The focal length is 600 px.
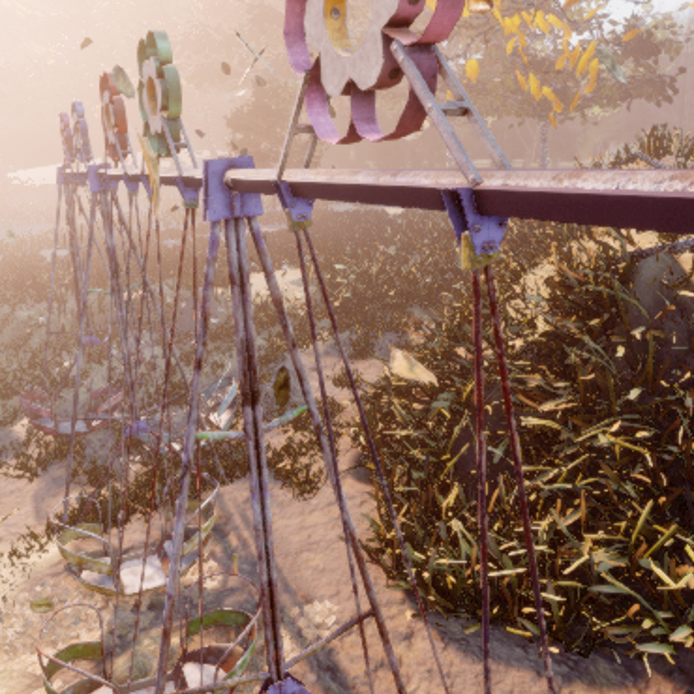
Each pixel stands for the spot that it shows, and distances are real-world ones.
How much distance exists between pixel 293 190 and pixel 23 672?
324 inches

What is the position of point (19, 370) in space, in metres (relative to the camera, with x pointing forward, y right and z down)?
(17.46, -10.18, 0.71)

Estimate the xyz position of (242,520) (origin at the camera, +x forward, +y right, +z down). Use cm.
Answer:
(1098, -195, 306)

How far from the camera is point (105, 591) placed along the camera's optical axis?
863 centimetres

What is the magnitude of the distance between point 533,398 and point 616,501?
2138 millimetres

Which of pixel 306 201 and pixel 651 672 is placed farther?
pixel 651 672

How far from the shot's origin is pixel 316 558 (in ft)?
32.5

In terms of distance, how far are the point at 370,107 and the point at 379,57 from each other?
30 cm

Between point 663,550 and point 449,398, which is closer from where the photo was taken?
point 663,550

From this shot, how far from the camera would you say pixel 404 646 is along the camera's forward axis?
8.27 m

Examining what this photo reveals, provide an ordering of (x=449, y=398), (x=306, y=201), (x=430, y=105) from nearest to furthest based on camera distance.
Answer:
(x=430, y=105) < (x=306, y=201) < (x=449, y=398)

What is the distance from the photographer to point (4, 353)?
19.6 m

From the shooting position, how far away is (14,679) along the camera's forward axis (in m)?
7.85

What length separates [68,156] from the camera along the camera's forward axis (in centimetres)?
1181

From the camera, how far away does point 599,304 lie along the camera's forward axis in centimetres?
1019

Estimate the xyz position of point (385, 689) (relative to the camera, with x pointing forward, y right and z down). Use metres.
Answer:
(7.81, 0.38, 4.06)

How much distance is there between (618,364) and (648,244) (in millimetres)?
5715

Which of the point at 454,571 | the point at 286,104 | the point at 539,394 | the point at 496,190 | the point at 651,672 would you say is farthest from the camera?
the point at 286,104

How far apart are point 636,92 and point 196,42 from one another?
32258 millimetres

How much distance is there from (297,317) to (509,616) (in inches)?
550

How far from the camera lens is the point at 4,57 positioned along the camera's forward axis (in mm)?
55866

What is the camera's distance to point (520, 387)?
10.8 m

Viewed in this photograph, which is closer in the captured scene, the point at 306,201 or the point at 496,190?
the point at 496,190
